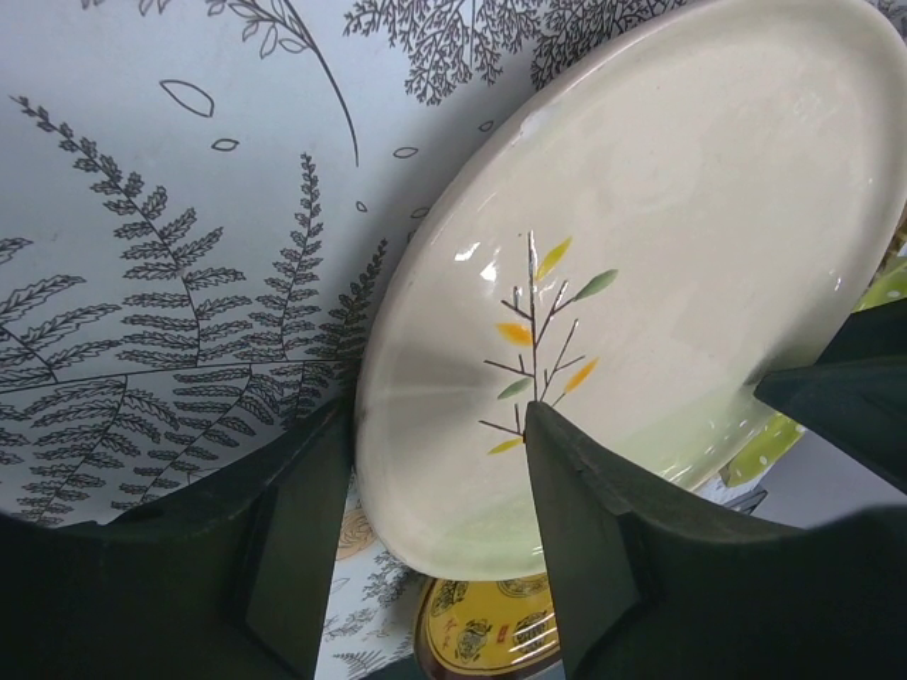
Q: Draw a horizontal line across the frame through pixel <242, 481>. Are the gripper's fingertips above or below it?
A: Above.
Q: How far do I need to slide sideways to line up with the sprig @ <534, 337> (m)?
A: Right by 0.027 m.
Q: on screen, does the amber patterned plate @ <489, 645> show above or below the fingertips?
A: Below.
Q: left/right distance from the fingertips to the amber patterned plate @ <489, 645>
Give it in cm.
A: Right by 2.5 cm.
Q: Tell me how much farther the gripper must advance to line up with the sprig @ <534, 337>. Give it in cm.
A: 1.9 cm.
